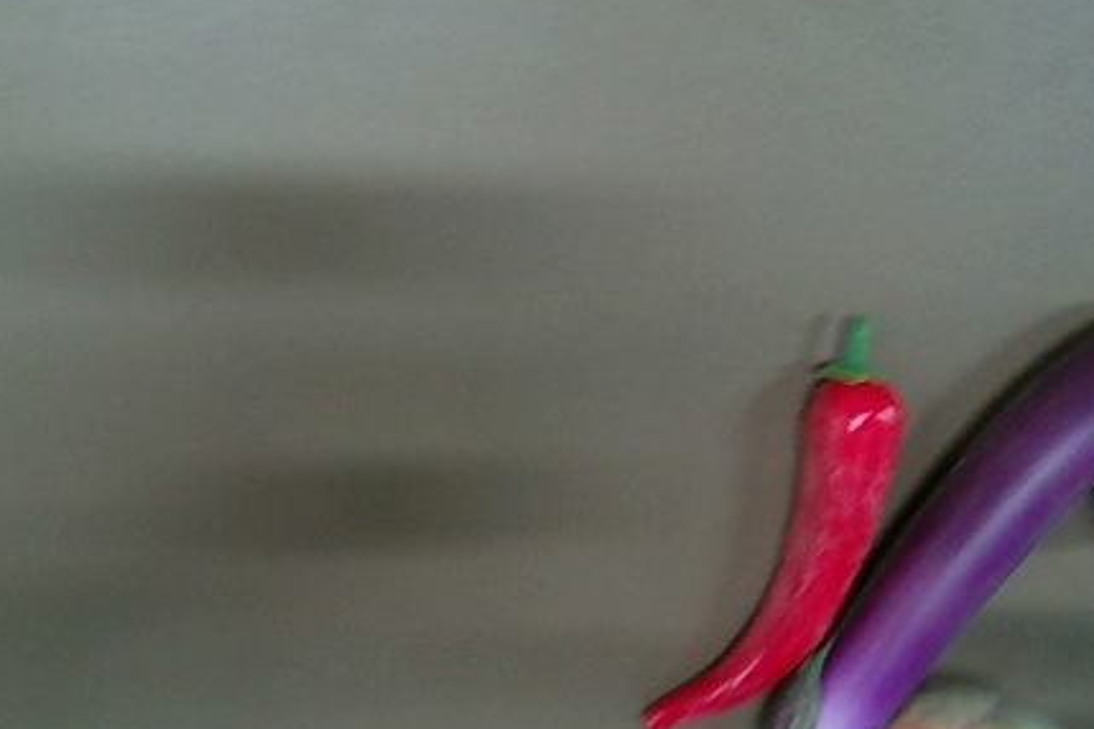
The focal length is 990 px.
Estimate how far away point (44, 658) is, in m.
0.343
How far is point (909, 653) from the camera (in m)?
0.369
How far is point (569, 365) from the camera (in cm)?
34.2
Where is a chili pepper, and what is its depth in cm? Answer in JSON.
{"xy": [853, 416], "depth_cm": 34.7}
